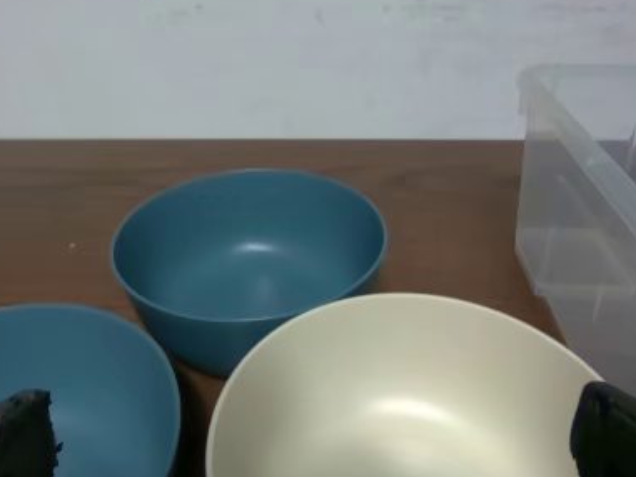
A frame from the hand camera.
I'd like the distance from the camera to the point at <620, 195>. Measure in meters. Round it. Return JSON. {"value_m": 0.23}
The point at <287, 459> further away than the point at <10, 284>? Return JSON. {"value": false}
How far does the point at <468, 15> lie from the point of view of this shot (meters)? Round it. Return JSON. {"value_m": 0.54}
Taking depth into account, what's the distance between the point at <610, 117> and the point at <161, 20> (meters)? Round it. Return JSON. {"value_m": 0.42}
